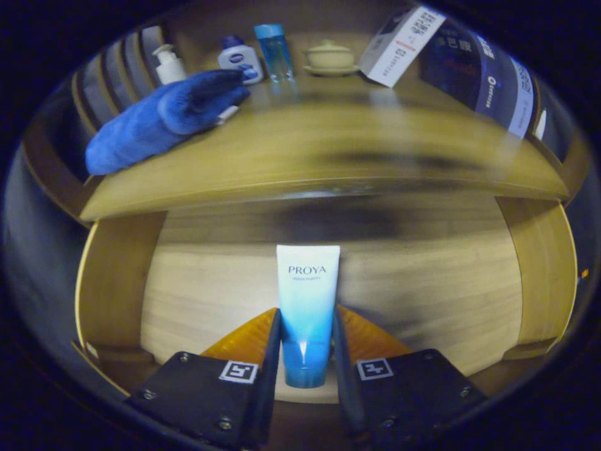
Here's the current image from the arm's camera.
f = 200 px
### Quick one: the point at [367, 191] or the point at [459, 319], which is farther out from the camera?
My answer is the point at [459, 319].

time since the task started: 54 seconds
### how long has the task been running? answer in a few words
54 seconds

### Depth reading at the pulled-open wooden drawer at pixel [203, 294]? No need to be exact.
The pulled-open wooden drawer at pixel [203, 294] sits about 20 cm away.

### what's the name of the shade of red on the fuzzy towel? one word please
blue

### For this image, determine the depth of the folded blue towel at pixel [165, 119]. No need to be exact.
Close to 10 cm.

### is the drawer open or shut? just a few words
it's pulled open

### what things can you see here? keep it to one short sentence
there's a tube, a fuzzy towel, some bottles, a small lidded pot, a couple of boxes and a wooden drawer.

